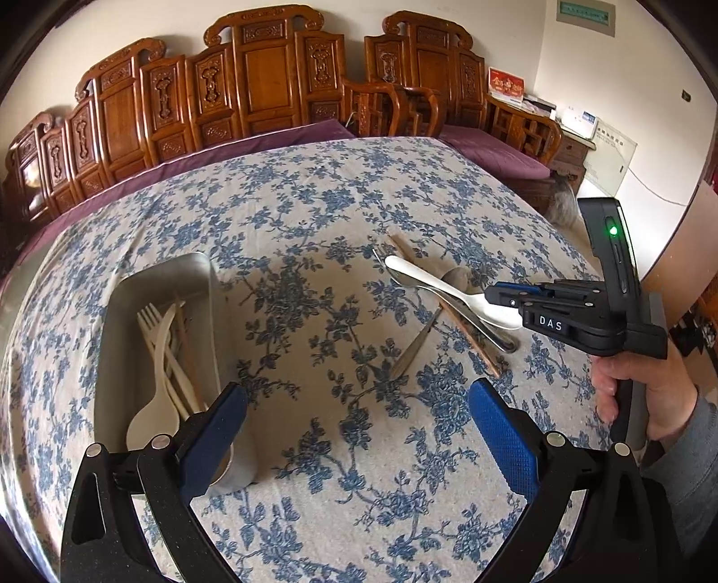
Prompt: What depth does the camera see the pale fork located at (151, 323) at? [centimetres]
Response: Around 22.0 centimeters.

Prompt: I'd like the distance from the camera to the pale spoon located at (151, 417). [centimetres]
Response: Around 15.9 centimeters.

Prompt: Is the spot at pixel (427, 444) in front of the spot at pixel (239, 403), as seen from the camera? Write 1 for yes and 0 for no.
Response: 0

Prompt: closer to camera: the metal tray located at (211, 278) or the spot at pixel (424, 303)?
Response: The metal tray located at (211, 278).

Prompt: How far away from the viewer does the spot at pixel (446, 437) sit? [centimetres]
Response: Around 18.8 centimeters.

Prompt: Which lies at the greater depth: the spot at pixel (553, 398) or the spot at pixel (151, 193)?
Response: The spot at pixel (151, 193).

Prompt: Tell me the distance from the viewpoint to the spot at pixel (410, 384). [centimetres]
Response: Around 21.6 centimeters.

